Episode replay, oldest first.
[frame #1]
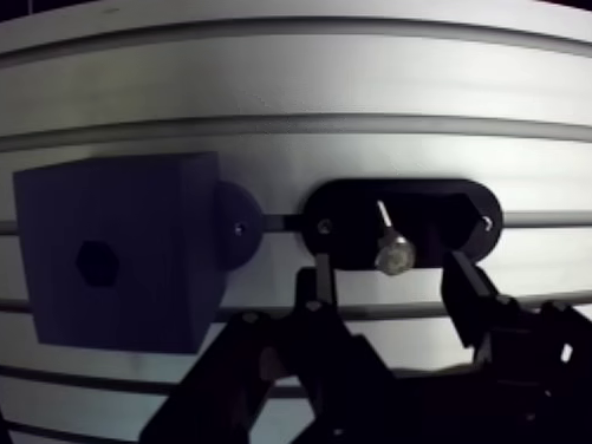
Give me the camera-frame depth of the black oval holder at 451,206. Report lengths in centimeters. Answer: 21.5 cm
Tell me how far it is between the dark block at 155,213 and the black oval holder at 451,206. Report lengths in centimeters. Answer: 13.9 cm
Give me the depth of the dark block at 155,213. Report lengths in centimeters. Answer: 15.8 cm
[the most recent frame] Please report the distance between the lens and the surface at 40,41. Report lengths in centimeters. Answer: 21.2 cm
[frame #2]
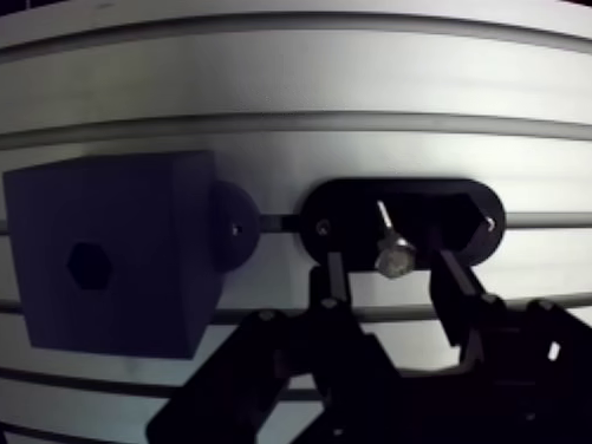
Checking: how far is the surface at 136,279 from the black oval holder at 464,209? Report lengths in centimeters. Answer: 15.0 cm
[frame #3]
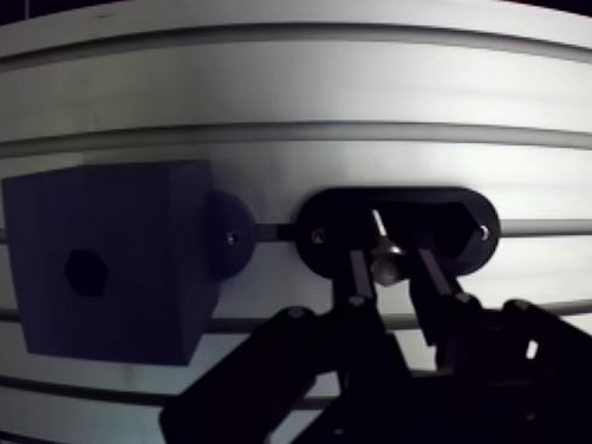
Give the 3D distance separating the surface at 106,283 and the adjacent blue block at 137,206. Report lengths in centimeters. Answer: 3.2 cm
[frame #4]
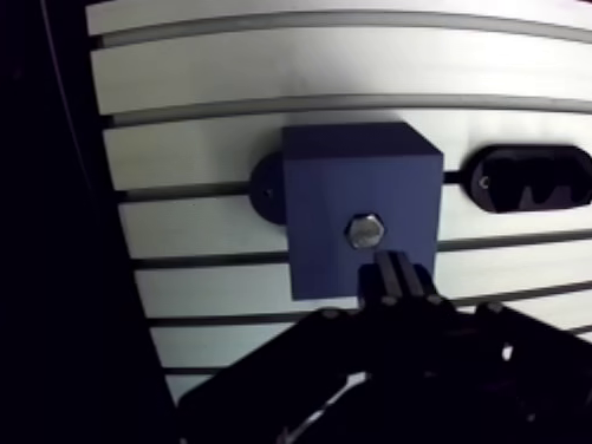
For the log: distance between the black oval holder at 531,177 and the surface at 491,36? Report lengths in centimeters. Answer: 9.1 cm
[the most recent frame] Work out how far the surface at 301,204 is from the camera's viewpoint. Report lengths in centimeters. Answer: 20.9 cm
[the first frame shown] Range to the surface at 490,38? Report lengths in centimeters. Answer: 21.4 cm
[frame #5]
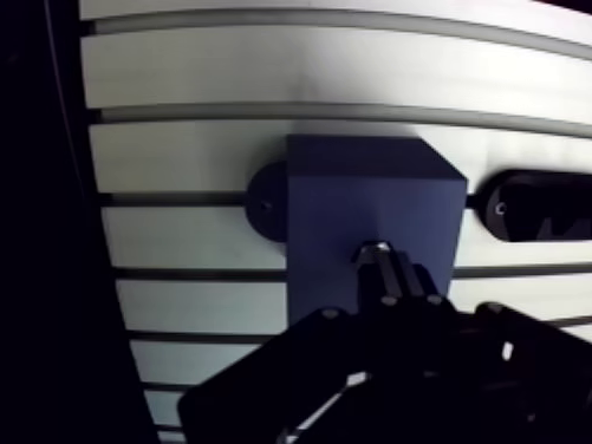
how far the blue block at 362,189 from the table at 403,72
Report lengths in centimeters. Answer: 8.7 cm
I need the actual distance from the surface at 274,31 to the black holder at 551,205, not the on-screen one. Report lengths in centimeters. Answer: 18.0 cm
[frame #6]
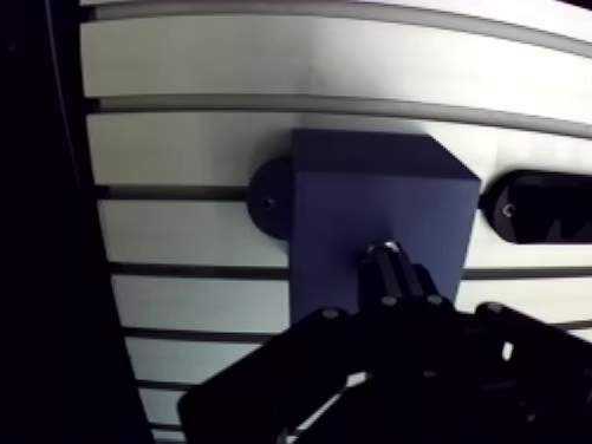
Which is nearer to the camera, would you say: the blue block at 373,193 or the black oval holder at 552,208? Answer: the blue block
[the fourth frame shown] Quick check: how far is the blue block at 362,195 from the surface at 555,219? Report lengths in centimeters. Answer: 18.4 cm
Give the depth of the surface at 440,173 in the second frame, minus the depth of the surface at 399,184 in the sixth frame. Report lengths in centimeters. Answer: 4.8 cm
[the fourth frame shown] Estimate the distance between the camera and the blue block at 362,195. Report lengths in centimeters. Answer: 20.8 cm
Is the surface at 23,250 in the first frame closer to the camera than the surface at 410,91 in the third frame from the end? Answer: yes
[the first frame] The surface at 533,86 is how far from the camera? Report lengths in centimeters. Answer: 21.3 cm
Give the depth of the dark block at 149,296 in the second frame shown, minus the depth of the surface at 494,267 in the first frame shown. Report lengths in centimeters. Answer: -7.4 cm
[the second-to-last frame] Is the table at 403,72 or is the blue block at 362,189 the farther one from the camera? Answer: the table
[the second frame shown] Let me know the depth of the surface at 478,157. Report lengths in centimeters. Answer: 21.6 cm
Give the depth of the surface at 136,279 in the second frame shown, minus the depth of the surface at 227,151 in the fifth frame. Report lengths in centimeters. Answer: -8.6 cm
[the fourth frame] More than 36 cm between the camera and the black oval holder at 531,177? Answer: no
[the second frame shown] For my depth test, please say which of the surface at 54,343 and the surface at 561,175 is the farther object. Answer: the surface at 561,175
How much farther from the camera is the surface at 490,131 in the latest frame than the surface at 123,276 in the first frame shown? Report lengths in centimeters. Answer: 7.0 cm
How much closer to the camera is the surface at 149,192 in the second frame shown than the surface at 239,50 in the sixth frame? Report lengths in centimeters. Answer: 6.2 cm
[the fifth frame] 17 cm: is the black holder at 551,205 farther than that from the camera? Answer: yes
